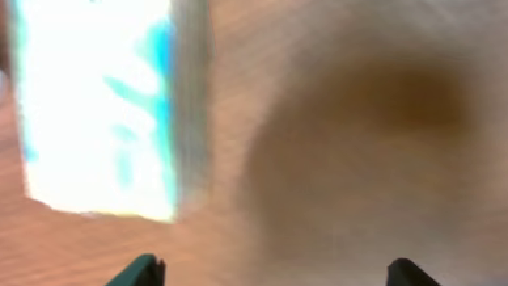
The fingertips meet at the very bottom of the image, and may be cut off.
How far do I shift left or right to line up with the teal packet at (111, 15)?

left 51 mm

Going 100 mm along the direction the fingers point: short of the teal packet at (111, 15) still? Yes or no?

no

